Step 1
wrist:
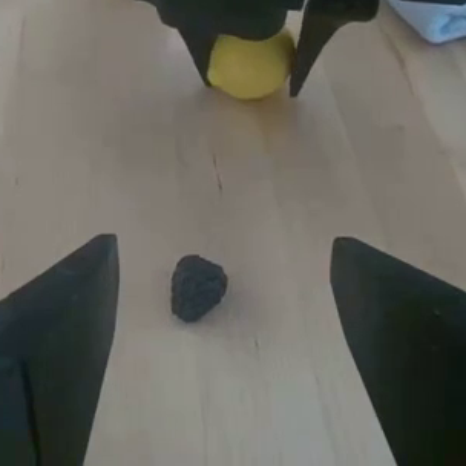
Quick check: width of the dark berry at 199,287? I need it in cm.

2.2

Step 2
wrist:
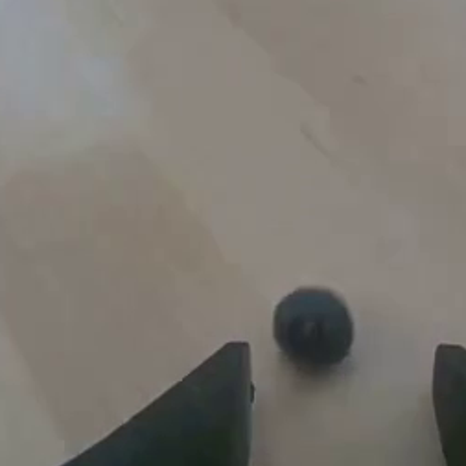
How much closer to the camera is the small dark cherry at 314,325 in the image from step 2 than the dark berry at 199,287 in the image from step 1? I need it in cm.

9.4

